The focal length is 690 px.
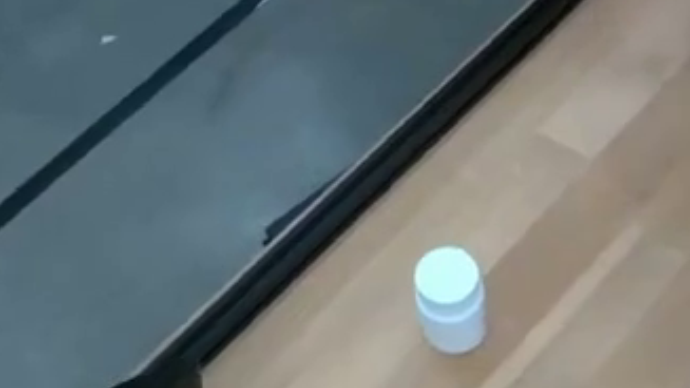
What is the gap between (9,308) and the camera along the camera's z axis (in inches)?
63.55

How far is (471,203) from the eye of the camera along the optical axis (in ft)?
1.598

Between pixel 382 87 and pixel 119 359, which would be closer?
pixel 119 359

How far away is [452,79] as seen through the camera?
0.533m

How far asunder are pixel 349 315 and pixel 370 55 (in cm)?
147.1

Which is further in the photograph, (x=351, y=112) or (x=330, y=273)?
(x=351, y=112)

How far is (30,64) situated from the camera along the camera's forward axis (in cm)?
214.2

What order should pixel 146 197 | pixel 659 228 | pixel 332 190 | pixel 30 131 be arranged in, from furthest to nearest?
pixel 30 131 → pixel 146 197 → pixel 332 190 → pixel 659 228

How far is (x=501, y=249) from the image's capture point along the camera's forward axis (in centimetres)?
46.0

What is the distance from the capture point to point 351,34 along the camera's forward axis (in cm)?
192.3

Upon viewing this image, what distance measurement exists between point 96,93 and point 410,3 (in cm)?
92.3

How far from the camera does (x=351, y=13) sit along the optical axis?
6.469 ft

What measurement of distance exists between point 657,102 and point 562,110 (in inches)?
2.67

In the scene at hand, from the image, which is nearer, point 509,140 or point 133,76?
point 509,140

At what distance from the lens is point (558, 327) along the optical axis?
1.376ft

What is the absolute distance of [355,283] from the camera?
0.467 meters

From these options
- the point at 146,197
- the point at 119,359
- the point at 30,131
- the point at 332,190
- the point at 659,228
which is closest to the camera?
the point at 659,228

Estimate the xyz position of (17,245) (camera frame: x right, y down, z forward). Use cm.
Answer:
(-82.0, 13.3, 172.6)

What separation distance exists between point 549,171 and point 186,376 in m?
0.426

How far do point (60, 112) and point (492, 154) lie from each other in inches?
68.79

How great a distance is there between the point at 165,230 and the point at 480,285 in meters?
1.368

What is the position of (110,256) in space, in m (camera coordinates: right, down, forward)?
(-0.560, 0.152, 1.642)

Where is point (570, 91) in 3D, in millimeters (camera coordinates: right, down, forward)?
(172, -77, 527)
